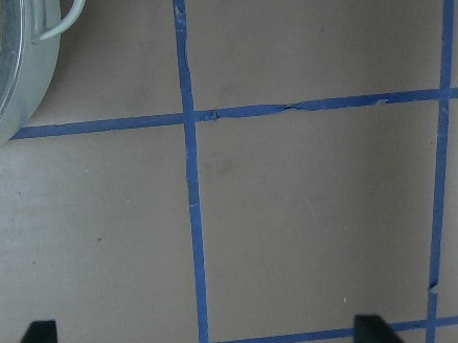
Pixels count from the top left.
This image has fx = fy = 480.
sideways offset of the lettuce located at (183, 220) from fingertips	no lettuce in this image
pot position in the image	(33, 58)
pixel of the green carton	not in frame
